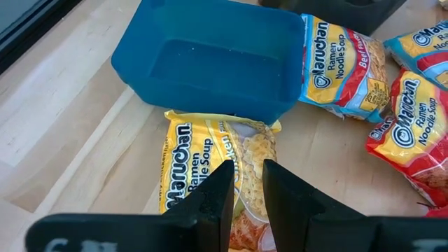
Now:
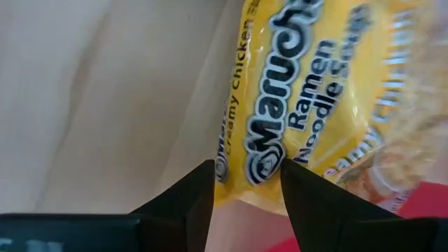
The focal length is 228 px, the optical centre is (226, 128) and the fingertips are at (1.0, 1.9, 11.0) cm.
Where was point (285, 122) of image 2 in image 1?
[186, 190]
